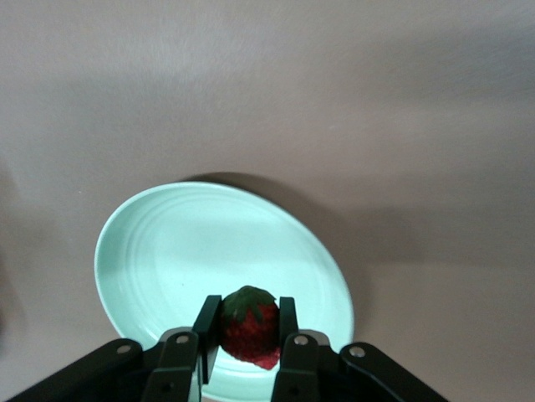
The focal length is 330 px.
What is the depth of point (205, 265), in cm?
25.5
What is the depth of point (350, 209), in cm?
21.4
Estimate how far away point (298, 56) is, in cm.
18.5
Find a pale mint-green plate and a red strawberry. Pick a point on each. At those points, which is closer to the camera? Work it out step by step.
Pale mint-green plate: pixel (166, 251), depth ≈ 25.8 cm
Red strawberry: pixel (249, 331), depth ≈ 13.7 cm
Comparison: 13.7 < 25.8
Closer to the camera: red strawberry
